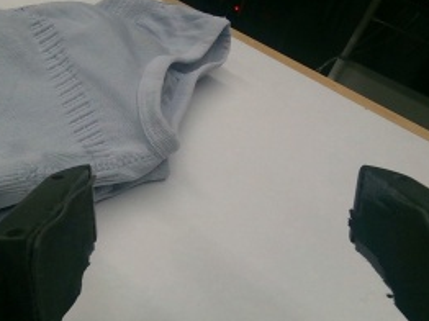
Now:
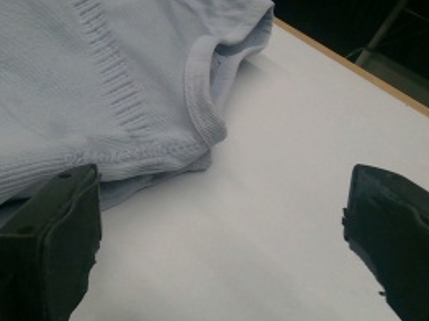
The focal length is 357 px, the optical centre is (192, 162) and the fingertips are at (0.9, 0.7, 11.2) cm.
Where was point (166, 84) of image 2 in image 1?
[121, 102]
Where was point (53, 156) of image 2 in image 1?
[6, 172]
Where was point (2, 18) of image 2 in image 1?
out of view
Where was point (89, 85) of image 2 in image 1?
[48, 107]
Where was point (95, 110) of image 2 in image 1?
[54, 129]
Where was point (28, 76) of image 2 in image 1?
out of view
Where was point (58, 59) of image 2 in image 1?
[18, 85]
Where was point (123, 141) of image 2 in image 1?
[78, 156]
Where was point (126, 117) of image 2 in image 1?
[84, 134]
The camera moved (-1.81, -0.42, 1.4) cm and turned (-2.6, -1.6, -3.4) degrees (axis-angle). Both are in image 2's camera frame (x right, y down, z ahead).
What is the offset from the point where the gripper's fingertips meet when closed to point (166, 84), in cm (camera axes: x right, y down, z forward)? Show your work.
Match in image 1: (121, 102)
Lens distortion: small
Without the rotation = (121, 102) rotated by (2.6, 1.6, 3.4) degrees = (135, 82)
Parallax in x = 135 - 166 = -31 px
Pixels from centre = 135 - 192 = -57 px
Depth = (focal length × move right - pixels from centre × move ahead) / parallax = (357 × (-1.81) - (-57) × 1.4) / (-31) = (-646.17 - (-79.8)) / (-31) = -566.37 / (-31) = 18.3 cm
Right of the camera = (x - centre x) × depth / focal length = (166 - 192) × 18.3 / 357 = -1.3 cm
Down from the camera = (y - centre y) × depth / focal length = (84 - 162) × 18.3 / 357 = -4.0 cm
Offset = (right, down, depth) - fingertips = (-1.3, -4.0, 18.3) - (0.9, 0.7, 11.2) = (-2.2, -4.7, 7.1) cm
Between the fingers? no
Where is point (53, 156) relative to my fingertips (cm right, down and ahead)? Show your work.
Match in image 1: (6, 172)
Lens distortion: small
Without the rotation = (6, 172) rotated by (2.6, 1.6, 3.4) degrees = (19, 145)
Parallax in x = 19 - 53 = -34 px
Pixels from centre = 19 - 192 = -173 px
Depth = (focal length × move right - pixels from centre × move ahead) / parallax = (357 × (-1.81) - (-173) × 1.4) / (-34) = (-646.17 - (-242.2)) / (-34) = -403.97 / (-34) = 11.9 cm
Right of the camera = (x - centre x) × depth / focal length = (53 - 192) × 11.9 / 357 = -4.6 cm
Down from the camera = (y - centre y) × depth / focal length = (156 - 162) × 11.9 / 357 = -0.2 cm
Offset = (right, down, depth) - fingertips = (-4.6, -0.2, 11.9) - (0.9, 0.7, 11.2) = (-5.5, -0.9, 0.7) cm
Between the fingers? no
